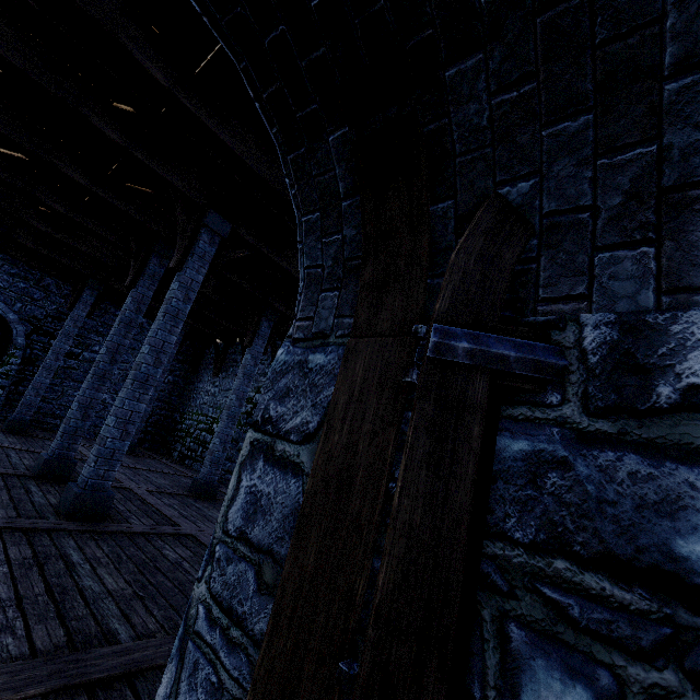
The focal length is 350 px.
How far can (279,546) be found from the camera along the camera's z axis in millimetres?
1562

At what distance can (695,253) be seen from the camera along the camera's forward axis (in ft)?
3.36

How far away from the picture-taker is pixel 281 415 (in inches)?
75.3

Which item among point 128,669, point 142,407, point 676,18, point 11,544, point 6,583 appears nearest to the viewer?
point 676,18

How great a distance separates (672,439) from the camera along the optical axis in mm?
911

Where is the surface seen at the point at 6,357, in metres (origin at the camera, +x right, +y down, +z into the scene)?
(-12.48, 0.26, 12.70)

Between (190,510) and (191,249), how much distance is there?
5.27 m

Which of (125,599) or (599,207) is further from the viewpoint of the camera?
(125,599)

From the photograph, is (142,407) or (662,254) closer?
(662,254)

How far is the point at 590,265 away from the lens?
1.19 m

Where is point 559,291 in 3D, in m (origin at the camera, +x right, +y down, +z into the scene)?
(0.74, -0.21, 1.23)

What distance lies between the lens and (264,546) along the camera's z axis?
1616 mm

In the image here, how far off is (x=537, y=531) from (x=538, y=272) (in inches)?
34.3

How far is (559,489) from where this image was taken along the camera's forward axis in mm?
1015

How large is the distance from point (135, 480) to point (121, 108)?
26.0 ft

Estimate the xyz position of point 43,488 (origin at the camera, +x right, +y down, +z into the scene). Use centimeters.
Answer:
(-527, 238, 602)

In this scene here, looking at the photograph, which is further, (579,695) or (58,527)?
(58,527)

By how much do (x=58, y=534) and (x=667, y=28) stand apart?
21.3 feet

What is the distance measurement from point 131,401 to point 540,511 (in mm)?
6110

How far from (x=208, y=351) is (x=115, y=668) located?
53.6 feet

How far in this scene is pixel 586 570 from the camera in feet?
2.99

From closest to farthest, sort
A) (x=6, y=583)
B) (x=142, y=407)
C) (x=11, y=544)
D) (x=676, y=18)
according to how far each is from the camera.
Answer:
(x=676, y=18)
(x=6, y=583)
(x=11, y=544)
(x=142, y=407)

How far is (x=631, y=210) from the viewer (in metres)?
1.16
